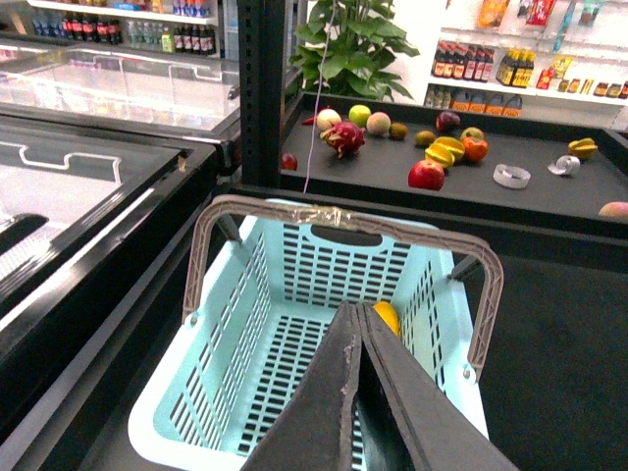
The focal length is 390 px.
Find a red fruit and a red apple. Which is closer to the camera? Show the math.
Red fruit: pixel (345, 136), depth ≈ 122.8 cm
Red apple: pixel (426, 176), depth ≈ 108.3 cm
Compare the depths: 108.3 < 122.8
Closer: red apple
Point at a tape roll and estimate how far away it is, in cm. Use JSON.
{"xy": [511, 177], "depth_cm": 121.3}
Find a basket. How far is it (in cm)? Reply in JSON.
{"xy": [234, 363], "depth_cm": 51.5}
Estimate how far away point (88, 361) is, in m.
0.48
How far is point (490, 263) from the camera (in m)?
0.35
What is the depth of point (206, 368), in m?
0.42
